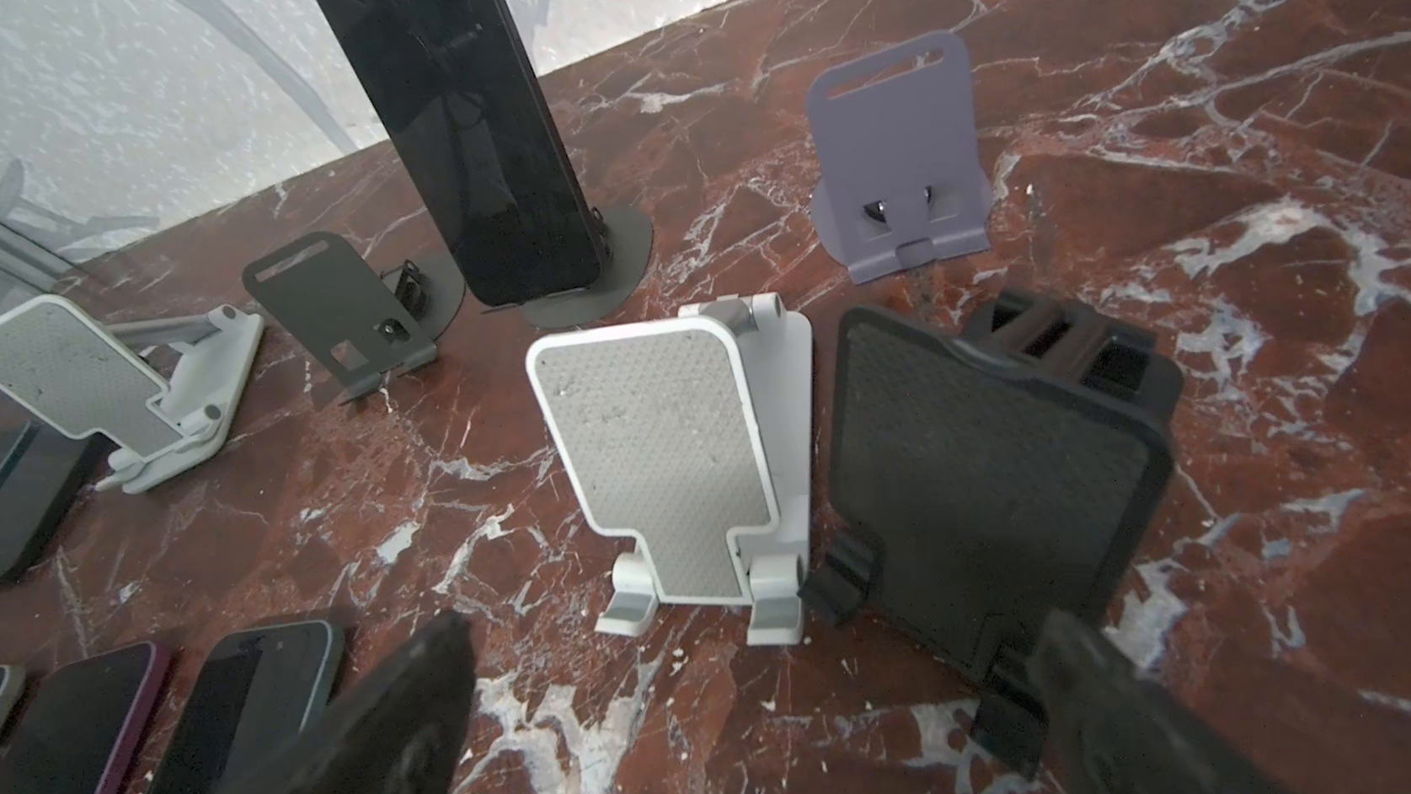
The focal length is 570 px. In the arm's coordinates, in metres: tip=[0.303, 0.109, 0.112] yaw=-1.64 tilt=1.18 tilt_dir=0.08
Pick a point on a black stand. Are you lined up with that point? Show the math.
Black stand: pixel (991, 469)
Spot straight below the gripper: (860, 716)
Offset right in the image ≈ 0.048 m
Offset up in the image ≈ 0.031 m
Image right, in the arm's axes = (cos(yaw), sin(yaw)) = (cos(-1.64), sin(-1.64)) = (-0.069, -0.998)
Image up, in the arm's axes = (-sin(yaw), cos(yaw)) = (0.998, -0.069)
Move = offset right × image right + offset up × image up = 0.048 × (-0.069, -0.998) + 0.031 × (0.998, -0.069) = (0.028, -0.050) m
New position = tip + move = (0.303, 0.109) + (0.028, -0.050) = (0.331, 0.059) m
Distance to move = √(0.028² + (-0.050)²) = 0.057 m
Lined up (within 0.02 m)? 0.057 ≥ 0.02, so no
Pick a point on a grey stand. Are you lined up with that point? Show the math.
Grey stand: pixel (626, 249)
Spot straight below the gripper: (860, 716)
Offset right in the image ≈ -0.102 m
Offset up in the image ≈ 0.210 m
Image right, in the arm's axes = (cos(yaw), sin(yaw)) = (cos(-1.64), sin(-1.64)) = (-0.069, -0.998)
Image up, in the arm's axes = (-sin(yaw), cos(yaw)) = (0.998, -0.069)
Move = offset right × image right + offset up × image up = -0.102 × (-0.069, -0.998) + 0.210 × (0.998, -0.069) = (0.217, 0.087) m
New position = tip + move = (0.303, 0.109) + (0.217, 0.087) = (0.520, 0.196) m
Distance to move = √(0.217² + 0.087²) = 0.234 m
Lined up (within 0.02 m)? 0.234 ≥ 0.02, so no
